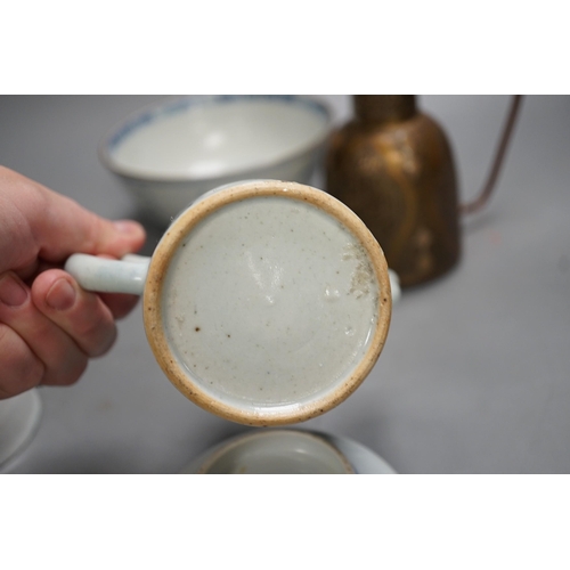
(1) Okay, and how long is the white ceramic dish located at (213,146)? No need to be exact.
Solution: 156 millimetres
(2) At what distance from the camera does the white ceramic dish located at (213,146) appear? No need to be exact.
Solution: 749 millimetres
